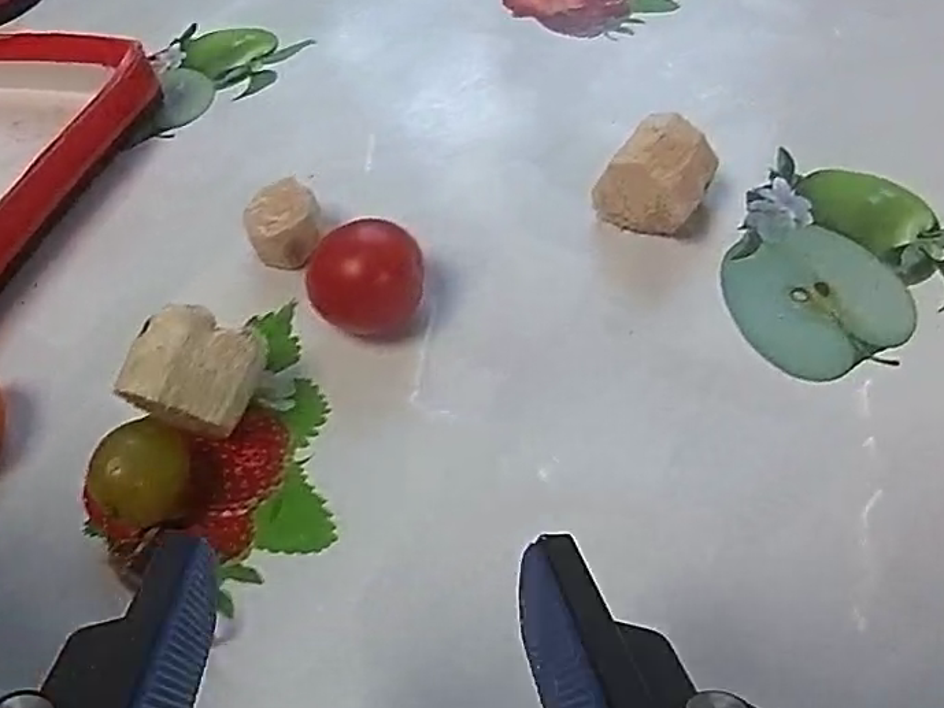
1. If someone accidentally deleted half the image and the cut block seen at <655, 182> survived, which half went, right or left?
Left.
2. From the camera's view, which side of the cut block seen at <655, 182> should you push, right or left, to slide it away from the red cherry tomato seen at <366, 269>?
Left.
